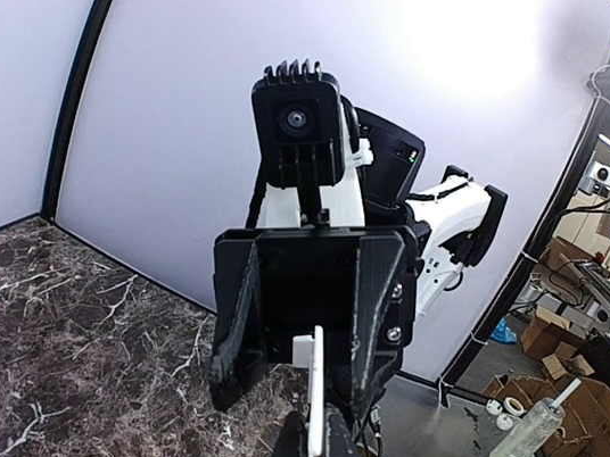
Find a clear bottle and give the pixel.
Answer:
(526, 434)

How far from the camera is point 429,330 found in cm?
77.3

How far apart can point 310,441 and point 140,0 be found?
86.3 cm

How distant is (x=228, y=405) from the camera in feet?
0.405

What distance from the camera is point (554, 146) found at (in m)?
0.619

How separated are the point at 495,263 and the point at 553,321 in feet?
10.463

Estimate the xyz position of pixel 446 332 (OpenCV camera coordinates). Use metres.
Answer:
(0.298, 0.221, 0.769)

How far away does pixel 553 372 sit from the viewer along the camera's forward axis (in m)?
2.706

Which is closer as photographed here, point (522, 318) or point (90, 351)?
point (90, 351)

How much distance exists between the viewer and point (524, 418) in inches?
23.24

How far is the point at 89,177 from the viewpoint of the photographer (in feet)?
2.632

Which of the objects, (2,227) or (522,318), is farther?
(522,318)

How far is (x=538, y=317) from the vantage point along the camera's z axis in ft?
10.657

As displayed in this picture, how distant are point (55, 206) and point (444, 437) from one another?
3.313 ft

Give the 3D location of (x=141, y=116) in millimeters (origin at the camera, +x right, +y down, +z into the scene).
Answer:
(-340, -231, 741)

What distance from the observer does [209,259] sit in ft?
2.638

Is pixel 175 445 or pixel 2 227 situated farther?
pixel 2 227

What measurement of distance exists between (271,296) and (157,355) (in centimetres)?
47.4
